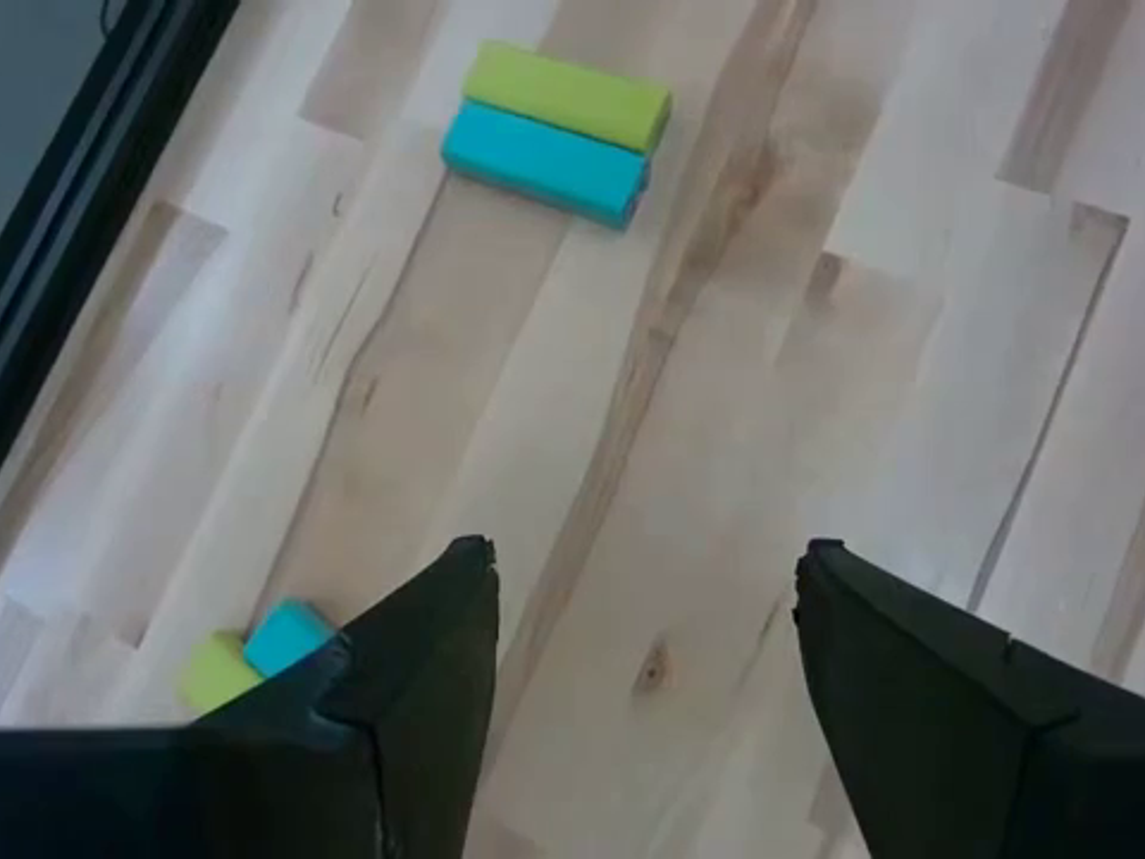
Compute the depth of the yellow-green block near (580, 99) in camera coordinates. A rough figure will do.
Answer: 28 centimetres
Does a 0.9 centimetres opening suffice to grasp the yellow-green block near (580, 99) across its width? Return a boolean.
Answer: false
